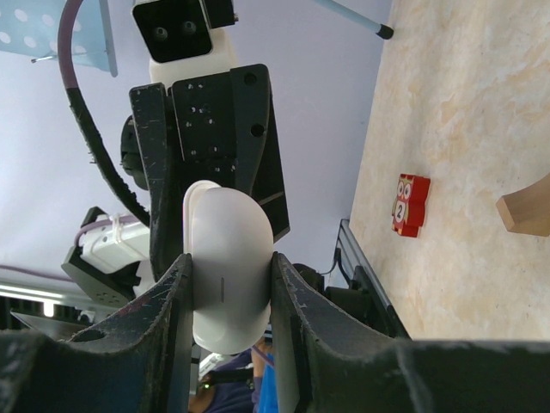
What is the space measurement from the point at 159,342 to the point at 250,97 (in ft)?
0.560

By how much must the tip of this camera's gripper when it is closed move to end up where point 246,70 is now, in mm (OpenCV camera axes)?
(-1, -100, 67)

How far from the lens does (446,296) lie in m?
0.357

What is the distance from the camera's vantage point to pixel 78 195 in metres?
0.827

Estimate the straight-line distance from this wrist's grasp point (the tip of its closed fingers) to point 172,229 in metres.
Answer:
0.051

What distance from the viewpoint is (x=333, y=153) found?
31.03 inches

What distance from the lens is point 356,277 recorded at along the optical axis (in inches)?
25.17

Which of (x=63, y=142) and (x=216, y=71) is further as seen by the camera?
(x=63, y=142)

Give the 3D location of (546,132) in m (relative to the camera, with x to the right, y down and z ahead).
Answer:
(0.179, -0.049, 0.259)

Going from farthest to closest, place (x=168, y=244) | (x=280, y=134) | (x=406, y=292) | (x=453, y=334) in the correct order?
(x=280, y=134)
(x=406, y=292)
(x=453, y=334)
(x=168, y=244)

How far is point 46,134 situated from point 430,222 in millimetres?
786

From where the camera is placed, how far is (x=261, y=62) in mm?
729

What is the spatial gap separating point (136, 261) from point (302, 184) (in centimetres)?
41.8

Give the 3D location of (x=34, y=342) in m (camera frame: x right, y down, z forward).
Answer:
(-0.021, 0.012, 0.031)

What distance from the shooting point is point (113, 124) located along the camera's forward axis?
758mm

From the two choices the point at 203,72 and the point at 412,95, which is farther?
the point at 412,95

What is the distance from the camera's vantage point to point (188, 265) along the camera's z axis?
0.411 ft

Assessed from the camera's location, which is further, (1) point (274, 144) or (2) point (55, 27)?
(2) point (55, 27)

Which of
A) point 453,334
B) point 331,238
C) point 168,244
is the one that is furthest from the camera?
point 331,238

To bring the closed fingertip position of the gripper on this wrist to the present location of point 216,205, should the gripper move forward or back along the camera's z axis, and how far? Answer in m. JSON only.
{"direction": "back", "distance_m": 0.018}

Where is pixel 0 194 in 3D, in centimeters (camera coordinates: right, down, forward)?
(-65.3, -2.8, 82.8)

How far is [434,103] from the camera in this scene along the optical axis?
17.25 inches

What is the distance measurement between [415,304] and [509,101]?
0.739 ft

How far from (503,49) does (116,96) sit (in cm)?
67.1

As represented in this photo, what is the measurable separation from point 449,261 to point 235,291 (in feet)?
0.965

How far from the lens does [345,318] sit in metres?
0.086

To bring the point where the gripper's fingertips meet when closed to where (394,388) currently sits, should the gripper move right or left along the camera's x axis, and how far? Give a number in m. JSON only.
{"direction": "right", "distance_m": 0.027}
